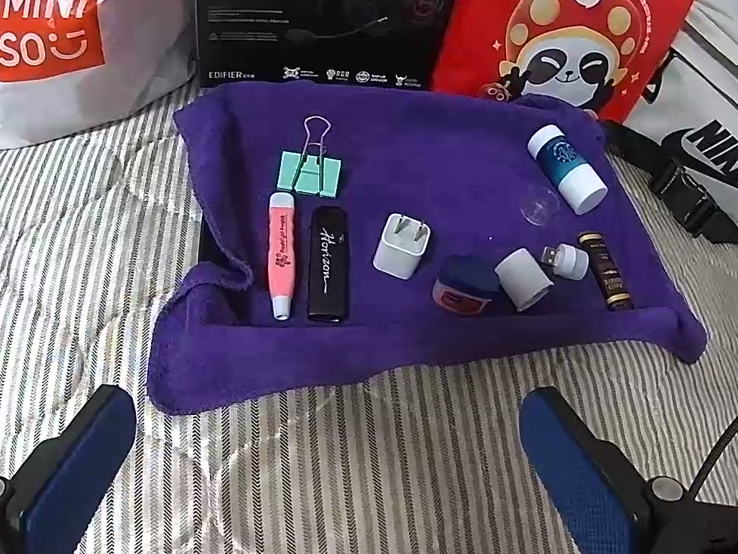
> What does the white charger plug measure across? Tell me briefly.
The white charger plug has a width of 2.8 centimeters.
> How far apart are the brown tube at (608, 271) and the blue-lidded jar at (462, 283) in real space, point to point? Use a full sentence.
The direct distance between the brown tube and the blue-lidded jar works out to 14.4 centimeters.
> What distance is the green binder clip from the camera at? Use a full sentence.
From the viewpoint of this photo, the green binder clip is 31.7 centimeters away.
> Length of the straight line joining the white-blue bottle at (566, 168) and the pink pen at (281, 256)? Use a full sentence.
A straight line from the white-blue bottle to the pink pen would be 24.2 centimeters long.
> In the actual world, the green binder clip at (310, 173) is how far from the black Horizon stick at (328, 273)? Use a full sentence.
The direct distance between the green binder clip and the black Horizon stick works out to 8.0 centimeters.
> Of the two, the purple towel and the white charger plug, which one is farther back? Use a full sentence.
Measured from the camera, the farther of the purple towel and the white charger plug is the white charger plug.
